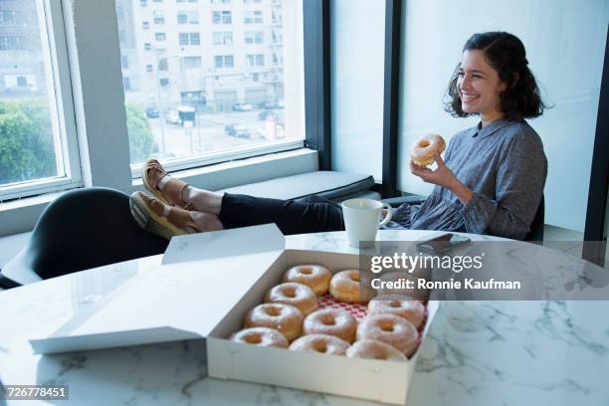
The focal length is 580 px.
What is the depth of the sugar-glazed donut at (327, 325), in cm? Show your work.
Endpoints: (304, 318), (356, 327)
Real size ≈ 9.0 cm
Size in the image = √((356 - 304)² + (327 - 318)²) = 53 px
Depth = focal length · real size / size in the image = 580 · 9.0 / 53 = 98.5 cm
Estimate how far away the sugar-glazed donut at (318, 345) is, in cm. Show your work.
Endpoints: (292, 341), (348, 347)
Real size ≈ 8.9 cm
Size in the image = √((348 - 292)² + (347 - 341)²) = 56 px
Depth = focal length · real size / size in the image = 580 · 8.9 / 56 = 92.2 cm
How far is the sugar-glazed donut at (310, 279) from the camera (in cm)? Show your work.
Endpoints: (286, 271), (329, 288)
Real size ≈ 9.5 cm
Size in the image = √((329 - 286)² + (288 - 271)²) = 46 px
Depth = focal length · real size / size in the image = 580 · 9.5 / 46 = 119.8 cm
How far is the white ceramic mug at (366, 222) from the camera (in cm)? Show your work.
Endpoints: (342, 215), (391, 215)
Real size ≈ 12.0 cm
Size in the image = 391 - 342 = 49 px
Depth = focal length · real size / size in the image = 580 · 12.0 / 49 = 142.0 cm
